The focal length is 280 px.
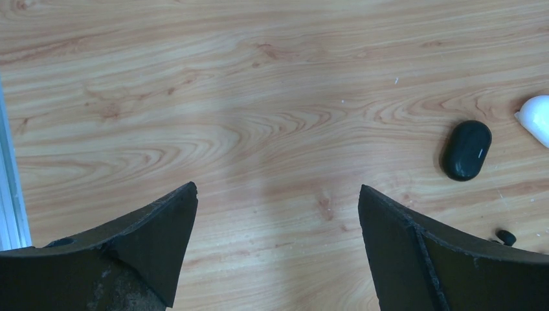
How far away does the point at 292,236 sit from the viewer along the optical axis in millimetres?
309

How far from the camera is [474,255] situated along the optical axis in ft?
0.21

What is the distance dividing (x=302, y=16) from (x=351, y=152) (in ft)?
0.52

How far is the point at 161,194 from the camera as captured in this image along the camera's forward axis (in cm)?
30.5

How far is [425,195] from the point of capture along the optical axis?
1.022ft

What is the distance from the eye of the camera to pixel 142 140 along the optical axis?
0.30m

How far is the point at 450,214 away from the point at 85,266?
347 millimetres

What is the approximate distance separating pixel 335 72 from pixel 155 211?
25.8 centimetres

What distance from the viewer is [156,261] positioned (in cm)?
10.0

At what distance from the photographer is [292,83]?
30.6 centimetres

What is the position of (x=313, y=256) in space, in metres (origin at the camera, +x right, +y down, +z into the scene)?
(0.038, 0.108, 0.310)

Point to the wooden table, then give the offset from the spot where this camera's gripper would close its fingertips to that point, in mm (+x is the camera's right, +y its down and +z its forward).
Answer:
(259, 97), offset (-21, -84, 156)

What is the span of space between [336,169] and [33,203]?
1.096 ft

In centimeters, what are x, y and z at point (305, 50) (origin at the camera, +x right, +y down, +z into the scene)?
(2.8, -11.8, 30.6)

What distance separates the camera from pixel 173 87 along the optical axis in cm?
30.3
